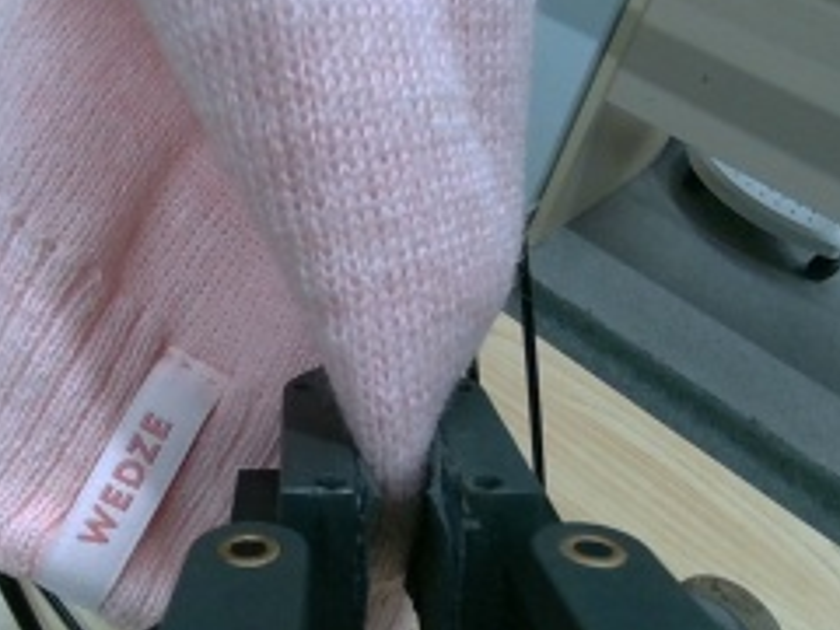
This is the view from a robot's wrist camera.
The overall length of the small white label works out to 1.9 inches.
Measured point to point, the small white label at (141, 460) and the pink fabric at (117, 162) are 1.9 inches apart.
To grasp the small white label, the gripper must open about 0.5 inches.
